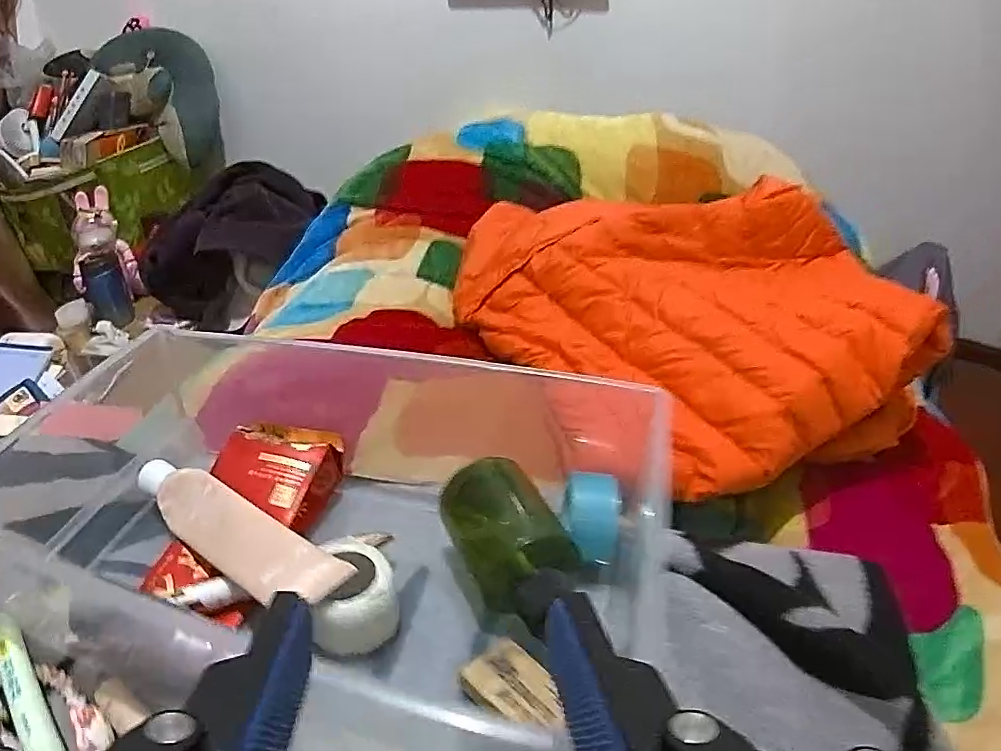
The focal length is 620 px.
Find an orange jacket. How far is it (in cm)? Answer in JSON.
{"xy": [784, 351], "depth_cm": 41.2}
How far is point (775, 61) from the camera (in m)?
1.157
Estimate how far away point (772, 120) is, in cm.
126.9
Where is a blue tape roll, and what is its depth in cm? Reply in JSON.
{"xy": [589, 513], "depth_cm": 23.6}
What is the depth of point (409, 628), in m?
0.239
